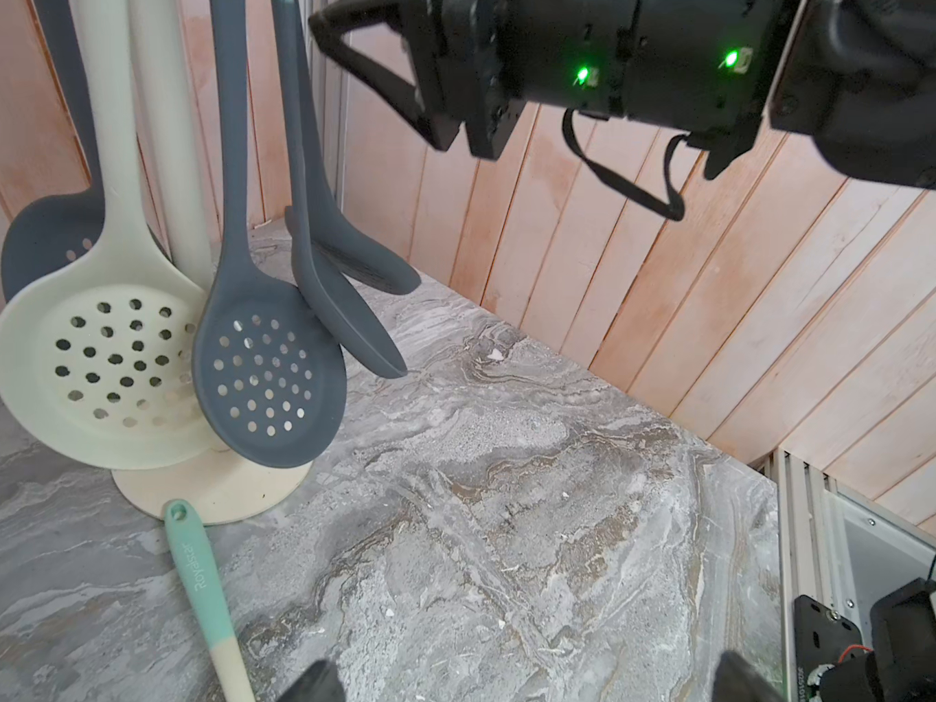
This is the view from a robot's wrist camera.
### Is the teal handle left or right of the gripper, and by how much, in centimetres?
Left: 22.5 cm

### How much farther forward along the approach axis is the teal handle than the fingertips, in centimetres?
17.5 cm

